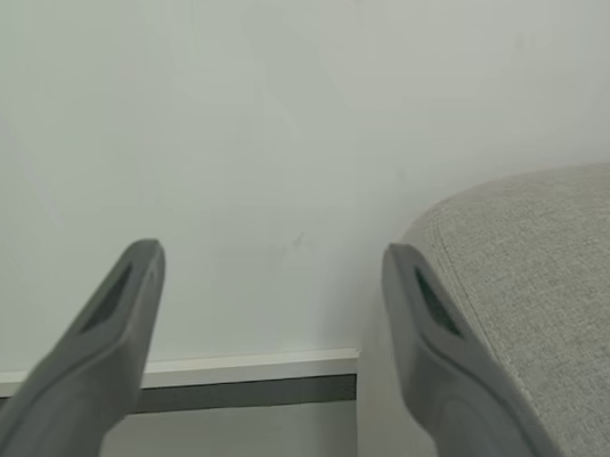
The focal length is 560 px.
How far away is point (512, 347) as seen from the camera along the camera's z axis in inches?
9.34

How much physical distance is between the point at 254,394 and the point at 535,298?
0.42 meters

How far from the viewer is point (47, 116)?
43.8cm

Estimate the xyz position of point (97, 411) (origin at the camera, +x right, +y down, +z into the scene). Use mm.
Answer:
(-30, 26, 79)

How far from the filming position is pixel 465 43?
1.417ft

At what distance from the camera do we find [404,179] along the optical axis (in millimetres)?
493

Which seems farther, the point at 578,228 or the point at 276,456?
the point at 276,456

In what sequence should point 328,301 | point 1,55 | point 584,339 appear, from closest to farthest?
point 584,339 < point 1,55 < point 328,301

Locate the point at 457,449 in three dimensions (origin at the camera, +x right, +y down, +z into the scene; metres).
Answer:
(0.020, 0.029, 0.074)

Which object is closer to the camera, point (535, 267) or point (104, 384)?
point (104, 384)

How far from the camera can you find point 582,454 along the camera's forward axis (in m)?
0.19

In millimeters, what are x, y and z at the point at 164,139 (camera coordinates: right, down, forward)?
(-117, -75, 456)

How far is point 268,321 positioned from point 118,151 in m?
0.23

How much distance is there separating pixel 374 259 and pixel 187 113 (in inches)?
8.73

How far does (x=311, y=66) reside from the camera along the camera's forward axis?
43.3 cm

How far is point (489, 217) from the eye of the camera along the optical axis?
0.31m

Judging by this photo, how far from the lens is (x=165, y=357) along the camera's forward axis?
58.7cm

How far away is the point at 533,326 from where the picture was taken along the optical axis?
23.9 centimetres

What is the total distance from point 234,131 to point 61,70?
0.14m

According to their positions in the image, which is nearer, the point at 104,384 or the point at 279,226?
the point at 104,384

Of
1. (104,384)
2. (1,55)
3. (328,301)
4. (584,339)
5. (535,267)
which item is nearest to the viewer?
(104,384)

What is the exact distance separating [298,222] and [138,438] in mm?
292

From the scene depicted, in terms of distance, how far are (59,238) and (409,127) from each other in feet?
1.07
